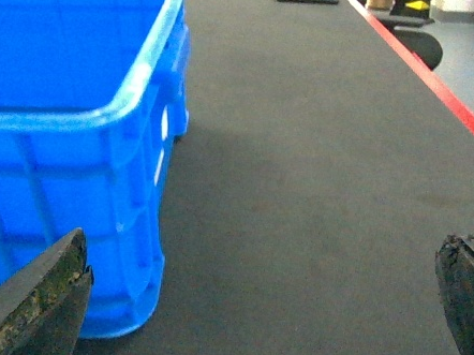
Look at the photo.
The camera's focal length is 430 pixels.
the crate at (3, 163) lateral side vs the fingertips - left
the crate at (3, 163) along-axis distance ahead of gripper - 0.103 m
